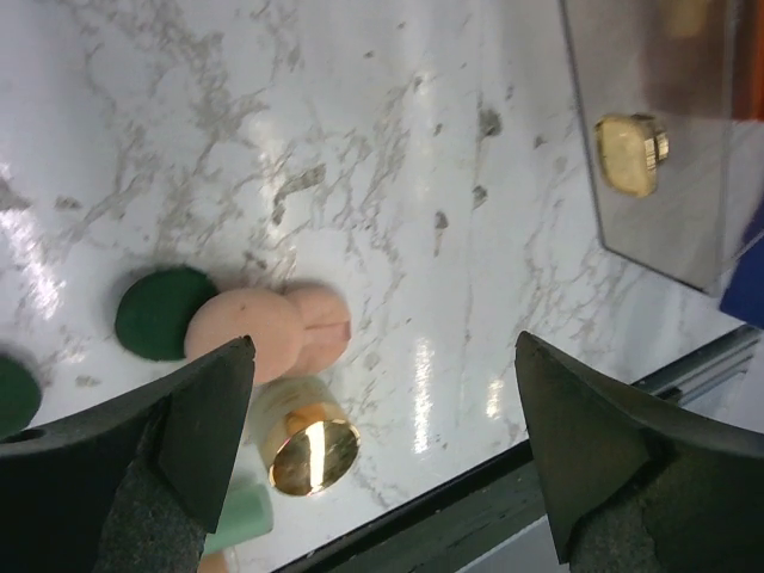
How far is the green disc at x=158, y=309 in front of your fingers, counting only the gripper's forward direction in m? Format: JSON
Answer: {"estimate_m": 0.054}
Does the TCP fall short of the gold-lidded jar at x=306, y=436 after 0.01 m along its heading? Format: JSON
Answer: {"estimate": true}
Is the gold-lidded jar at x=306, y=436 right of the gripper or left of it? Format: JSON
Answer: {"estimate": "left"}
